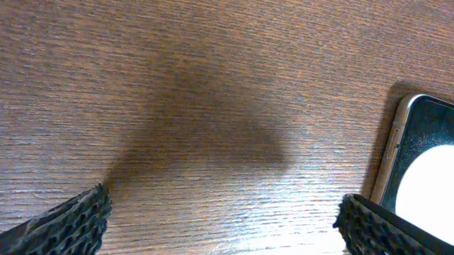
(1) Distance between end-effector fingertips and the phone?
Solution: 4.3 inches
